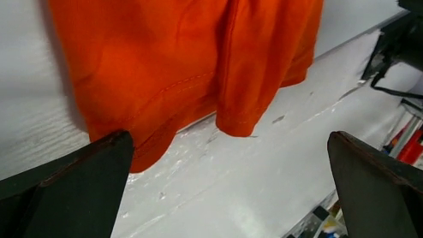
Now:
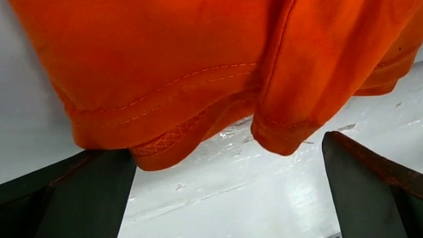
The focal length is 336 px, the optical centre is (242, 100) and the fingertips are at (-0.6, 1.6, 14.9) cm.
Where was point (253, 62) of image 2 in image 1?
[212, 72]
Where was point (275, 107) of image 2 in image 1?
[232, 101]
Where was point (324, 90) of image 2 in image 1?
[262, 83]
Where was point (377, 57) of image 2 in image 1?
[291, 54]
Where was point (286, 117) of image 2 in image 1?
[241, 107]
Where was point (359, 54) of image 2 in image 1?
[279, 53]
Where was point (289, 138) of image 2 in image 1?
[245, 123]
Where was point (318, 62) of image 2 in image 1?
[255, 63]
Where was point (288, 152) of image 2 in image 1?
[246, 135]
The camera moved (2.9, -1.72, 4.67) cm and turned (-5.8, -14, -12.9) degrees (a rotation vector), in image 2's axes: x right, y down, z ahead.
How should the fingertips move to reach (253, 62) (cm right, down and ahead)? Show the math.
Match in image 1: (212, 72)
Lens distortion: small
Without the rotation = (212, 72) rotated by (5.8, 14, 12.9) degrees = (305, 40)
Parallax in x = 305 - 253 = 52 px
Pixels from centre = 305 - 242 = 63 px
Depth = (focal length * move right - pixels from centre * move ahead) / parallax = (336 * 2.9 - 63 * 4.67) / 52 = (974.4 - 294.21) / 52 = 680.19 / 52 = 13.1 cm
Right of the camera = (x - centre x) * depth / focal length = (253 - 242) * 13.1 / 336 = 0.4 cm
Down from the camera = (y - centre y) * depth / focal length = (62 - 100) * 13.1 / 336 = -1.5 cm
Offset = (right, down, depth) - fingertips = (0.4, -1.5, 13.1) - (-0.6, 1.6, 14.9) = (1.0, -3.1, -1.8) cm
Is that point where the fingertips would close? no
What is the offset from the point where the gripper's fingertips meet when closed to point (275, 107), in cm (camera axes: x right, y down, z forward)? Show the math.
Match in image 1: (232, 101)
Lens distortion: small
Without the rotation = (232, 101) rotated by (5.8, 14, 12.9) degrees = (319, 74)
Parallax in x = 319 - 275 = 44 px
Pixels from centre = 319 - 242 = 77 px
Depth = (focal length * move right - pixels from centre * move ahead) / parallax = (336 * 2.9 - 77 * 4.67) / 44 = (974.4 - 359.59) / 44 = 614.81 / 44 = 14.0 cm
Right of the camera = (x - centre x) * depth / focal length = (275 - 242) * 14.0 / 336 = 1.4 cm
Down from the camera = (y - centre y) * depth / focal length = (107 - 100) * 14.0 / 336 = 0.3 cm
Offset = (right, down, depth) - fingertips = (1.4, 0.3, 14.0) - (-0.6, 1.6, 14.9) = (2.0, -1.3, -0.9) cm
Is that point where the fingertips would close? maybe
